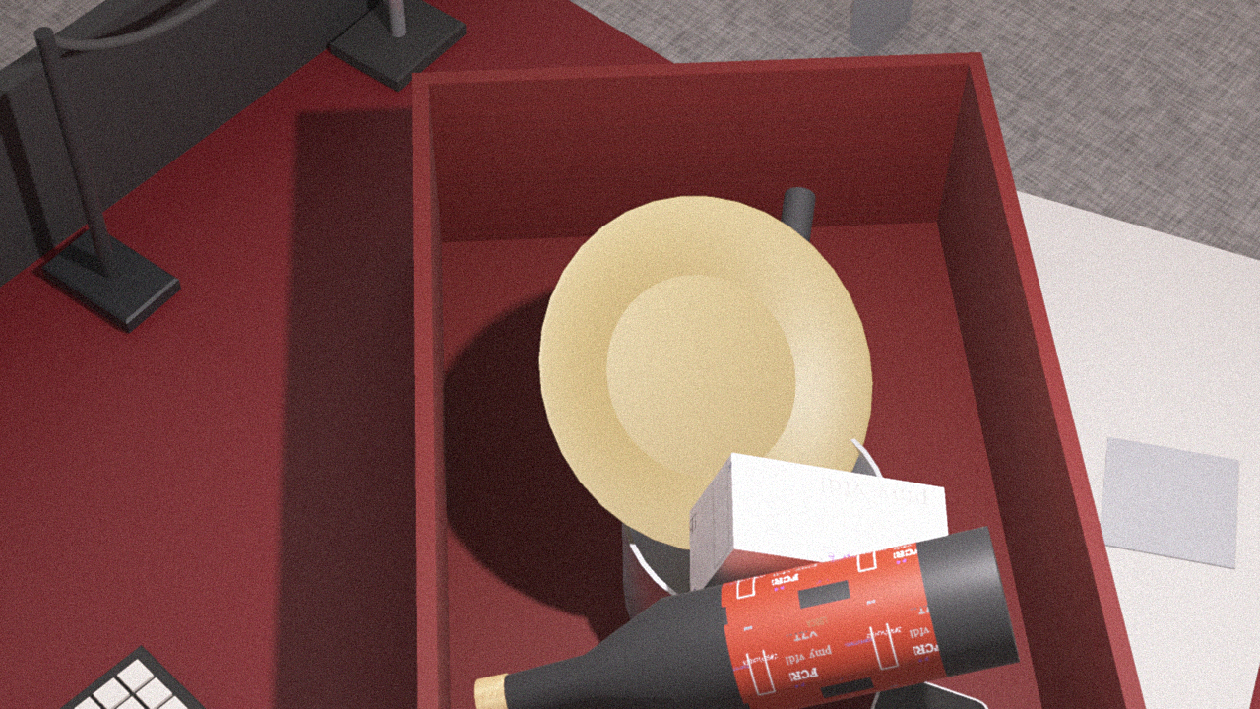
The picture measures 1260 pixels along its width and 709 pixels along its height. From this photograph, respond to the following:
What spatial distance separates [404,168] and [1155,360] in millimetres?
588

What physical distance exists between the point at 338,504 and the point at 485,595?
128mm

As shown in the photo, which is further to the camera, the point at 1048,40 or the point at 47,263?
the point at 1048,40

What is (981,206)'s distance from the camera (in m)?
1.43

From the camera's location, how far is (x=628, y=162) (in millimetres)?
1507

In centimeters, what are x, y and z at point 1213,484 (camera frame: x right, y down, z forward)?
(40.5, 9.1, 143.8)

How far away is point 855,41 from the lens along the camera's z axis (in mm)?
2803

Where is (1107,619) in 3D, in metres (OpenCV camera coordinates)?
(0.271, 0.151, 1.175)

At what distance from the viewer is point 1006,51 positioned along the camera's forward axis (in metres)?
2.81

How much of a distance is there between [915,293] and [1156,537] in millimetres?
258

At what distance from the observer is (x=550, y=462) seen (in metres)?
1.44

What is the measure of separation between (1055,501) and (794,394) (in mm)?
182

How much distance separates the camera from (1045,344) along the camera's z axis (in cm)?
129.8

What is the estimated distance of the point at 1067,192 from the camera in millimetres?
2652

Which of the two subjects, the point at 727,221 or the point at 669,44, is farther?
the point at 669,44

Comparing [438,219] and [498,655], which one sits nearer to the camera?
[498,655]

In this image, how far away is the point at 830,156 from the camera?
1517 millimetres
